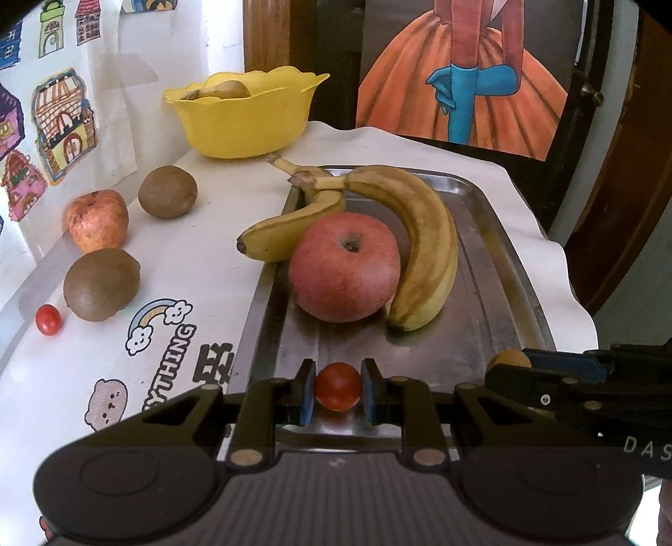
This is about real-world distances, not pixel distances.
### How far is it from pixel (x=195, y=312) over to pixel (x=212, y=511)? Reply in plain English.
roughly 18.2 centimeters

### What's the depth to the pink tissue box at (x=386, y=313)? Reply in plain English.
I don't see the pink tissue box anywhere in the frame.

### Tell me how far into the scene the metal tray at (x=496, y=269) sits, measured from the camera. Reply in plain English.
24.3 centimeters.

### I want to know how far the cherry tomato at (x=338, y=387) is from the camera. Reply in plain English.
I'd say 13.7 centimeters.

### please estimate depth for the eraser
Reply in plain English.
This image doesn't seem to have an eraser in it.

